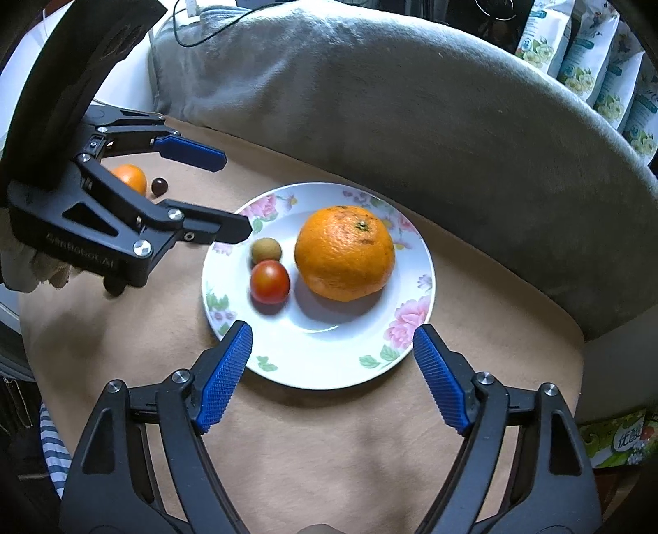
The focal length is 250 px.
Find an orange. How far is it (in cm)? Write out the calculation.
Location: (344, 247)
Endpoints: (298, 269), (389, 235)
Apparent span = √((389 - 298)² + (269 - 235)²) = 97 px
True span ≈ 6.8 cm
Depth = focal length × true span / apparent span = 250 × 6.8 / 97 = 17.5 cm
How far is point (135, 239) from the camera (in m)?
0.08
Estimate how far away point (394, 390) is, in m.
0.16
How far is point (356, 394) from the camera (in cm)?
16.1
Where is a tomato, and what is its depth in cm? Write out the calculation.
Location: (270, 280)
Endpoints: (269, 260), (269, 304)
Apparent span = 304 - 260 = 44 px
True span ≈ 3.3 cm
Depth = focal length × true span / apparent span = 250 × 3.3 / 44 = 18.8 cm
